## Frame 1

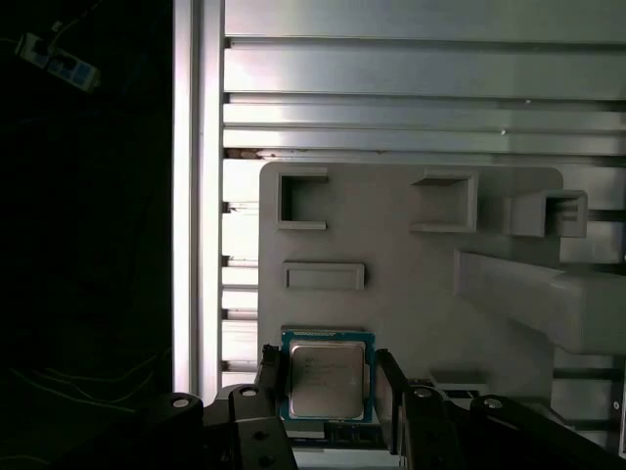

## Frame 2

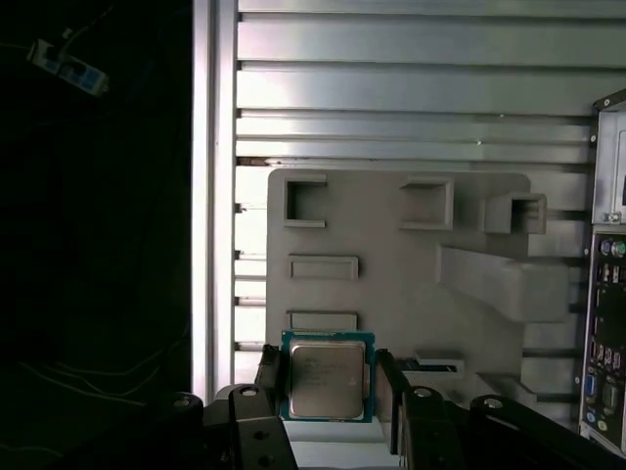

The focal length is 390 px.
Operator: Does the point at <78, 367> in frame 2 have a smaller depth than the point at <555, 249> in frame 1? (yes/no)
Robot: No
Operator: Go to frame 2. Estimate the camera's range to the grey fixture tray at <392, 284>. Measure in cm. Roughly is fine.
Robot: 32
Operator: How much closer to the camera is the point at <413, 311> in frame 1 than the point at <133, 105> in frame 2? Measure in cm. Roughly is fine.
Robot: 87
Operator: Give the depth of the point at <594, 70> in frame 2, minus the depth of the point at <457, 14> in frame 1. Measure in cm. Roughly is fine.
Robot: 4
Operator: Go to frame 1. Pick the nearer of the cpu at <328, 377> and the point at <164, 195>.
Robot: cpu at <328, 377>
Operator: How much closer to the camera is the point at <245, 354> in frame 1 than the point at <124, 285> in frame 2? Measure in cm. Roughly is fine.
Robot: 89
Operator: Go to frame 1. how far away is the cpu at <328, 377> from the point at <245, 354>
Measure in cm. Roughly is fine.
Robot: 15
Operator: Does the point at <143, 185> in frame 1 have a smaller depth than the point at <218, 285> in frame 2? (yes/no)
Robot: No
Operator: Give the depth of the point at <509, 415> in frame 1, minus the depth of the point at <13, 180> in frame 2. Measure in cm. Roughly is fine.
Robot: -106
